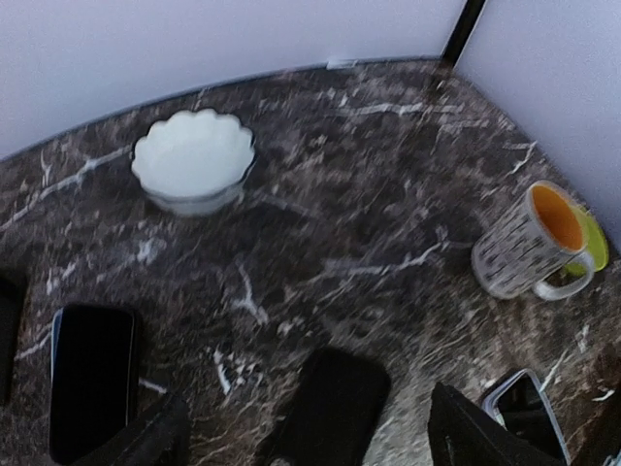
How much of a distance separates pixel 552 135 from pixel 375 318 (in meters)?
0.614

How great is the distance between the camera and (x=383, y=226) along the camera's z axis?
0.374 meters

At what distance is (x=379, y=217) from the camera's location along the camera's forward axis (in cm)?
37.9

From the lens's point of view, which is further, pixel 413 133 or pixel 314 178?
pixel 413 133

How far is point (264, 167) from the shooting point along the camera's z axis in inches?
15.56

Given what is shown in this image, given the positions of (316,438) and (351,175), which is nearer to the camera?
(316,438)

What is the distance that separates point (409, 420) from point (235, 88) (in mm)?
493

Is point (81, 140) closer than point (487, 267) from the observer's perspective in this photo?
No

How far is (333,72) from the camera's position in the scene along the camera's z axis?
1.774 feet

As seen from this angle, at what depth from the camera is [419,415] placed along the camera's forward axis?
3.32 inches

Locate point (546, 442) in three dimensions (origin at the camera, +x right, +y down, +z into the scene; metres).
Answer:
(0.264, 0.224, 0.242)

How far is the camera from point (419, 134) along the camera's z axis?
478mm

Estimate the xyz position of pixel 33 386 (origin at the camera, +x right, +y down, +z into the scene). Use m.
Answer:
(-0.256, 0.145, 0.221)

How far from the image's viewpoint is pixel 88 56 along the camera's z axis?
1.125ft

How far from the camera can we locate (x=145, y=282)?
29.9 centimetres

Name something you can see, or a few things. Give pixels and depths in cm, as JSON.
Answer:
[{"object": "black phone-shaped slab", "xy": [331, 408], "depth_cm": 26.1}]

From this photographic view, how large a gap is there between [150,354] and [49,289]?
13.7 centimetres

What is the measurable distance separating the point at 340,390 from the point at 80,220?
1.076 feet
